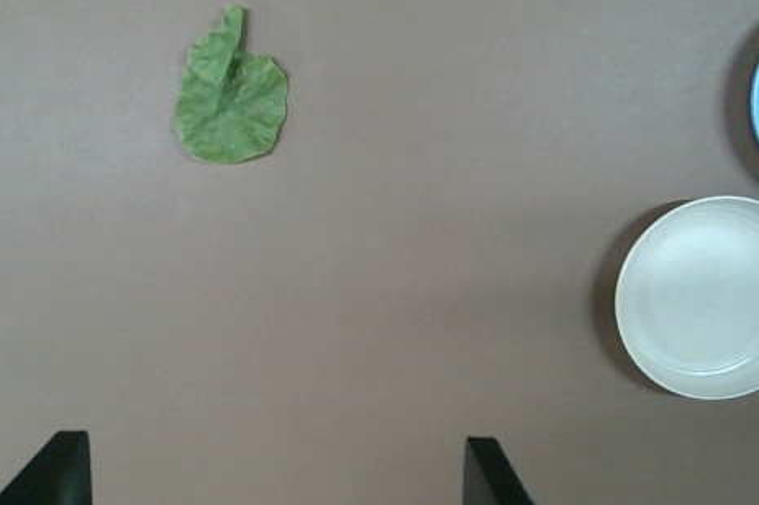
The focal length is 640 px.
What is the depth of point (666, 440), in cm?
63.9
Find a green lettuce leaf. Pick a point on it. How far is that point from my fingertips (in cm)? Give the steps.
Where the fingertips would meet: pixel (278, 468), depth ≈ 16.4 cm
Green lettuce leaf: pixel (231, 110), depth ≈ 60.8 cm
Forward = object depth − fingertip depth = 60.8 − 16.4 = 44.4 cm
Right of the fingertips ≈ -7.2 cm
Down from the fingertips ≈ -17.5 cm
Distance = √(forward² + right² + down²) = √(44.4² + (-7.2)² + (-17.5)²) = 48.3 cm
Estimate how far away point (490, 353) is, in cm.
63.2
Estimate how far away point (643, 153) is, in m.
0.609
